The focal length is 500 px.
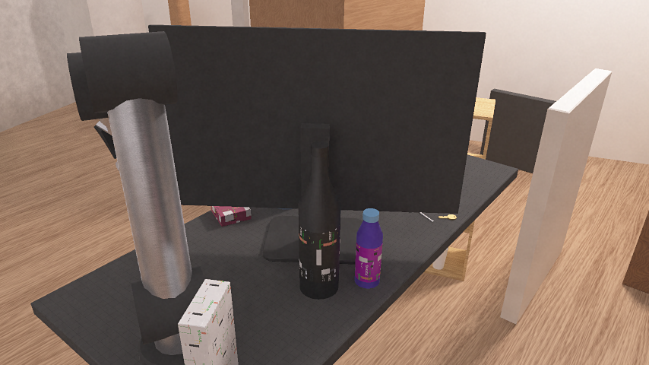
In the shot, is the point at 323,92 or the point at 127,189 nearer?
the point at 127,189

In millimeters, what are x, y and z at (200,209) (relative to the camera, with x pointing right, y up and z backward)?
(-671, -146, -2705)

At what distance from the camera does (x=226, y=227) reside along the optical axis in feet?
3.806

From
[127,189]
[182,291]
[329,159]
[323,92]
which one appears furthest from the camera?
[329,159]

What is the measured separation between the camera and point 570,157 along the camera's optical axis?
1799 mm

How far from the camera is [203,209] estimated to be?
2.706 m

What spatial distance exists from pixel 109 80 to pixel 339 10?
1608 mm

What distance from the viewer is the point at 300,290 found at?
3.170ft

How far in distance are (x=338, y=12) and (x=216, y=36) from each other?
1.267 metres

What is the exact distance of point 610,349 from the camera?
184.4 cm

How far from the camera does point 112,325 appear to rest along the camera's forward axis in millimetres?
881

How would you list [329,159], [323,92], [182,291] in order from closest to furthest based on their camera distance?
1. [182,291]
2. [323,92]
3. [329,159]

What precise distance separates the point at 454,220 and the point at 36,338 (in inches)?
63.80

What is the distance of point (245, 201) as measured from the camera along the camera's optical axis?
1.074 metres

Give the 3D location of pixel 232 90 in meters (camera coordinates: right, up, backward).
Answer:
(-0.176, 0.176, -0.961)

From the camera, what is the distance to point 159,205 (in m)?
0.688

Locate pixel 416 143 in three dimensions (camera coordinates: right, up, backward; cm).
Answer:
(18.4, 7.8, -99.3)

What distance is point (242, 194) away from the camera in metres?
1.067

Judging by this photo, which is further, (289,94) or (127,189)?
(289,94)

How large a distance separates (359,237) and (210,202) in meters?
0.348

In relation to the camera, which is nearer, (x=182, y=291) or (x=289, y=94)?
(x=182, y=291)

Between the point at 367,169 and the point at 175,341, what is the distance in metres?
0.489

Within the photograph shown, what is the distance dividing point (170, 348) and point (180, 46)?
0.530 metres
